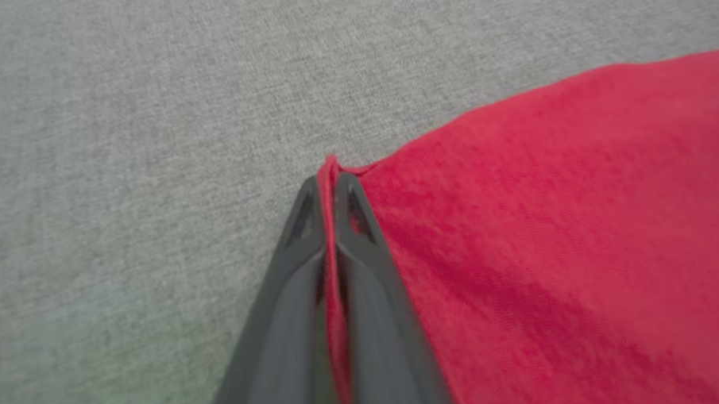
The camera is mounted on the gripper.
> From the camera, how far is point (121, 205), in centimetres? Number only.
10.2
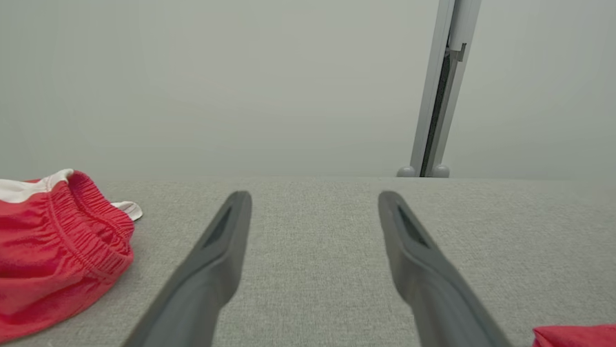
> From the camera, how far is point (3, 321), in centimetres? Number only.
21.5
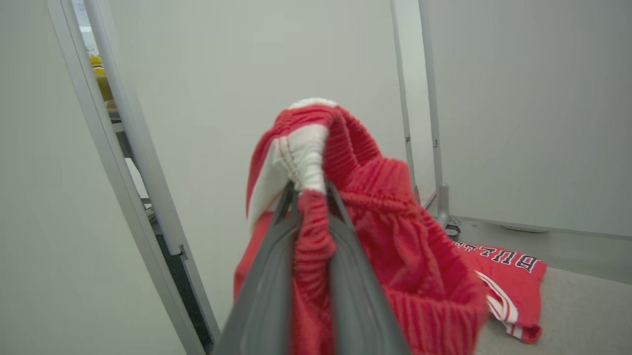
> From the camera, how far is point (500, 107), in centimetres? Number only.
88.0
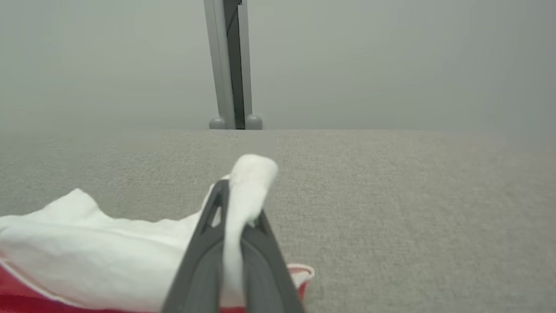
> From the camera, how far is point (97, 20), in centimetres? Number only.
56.8
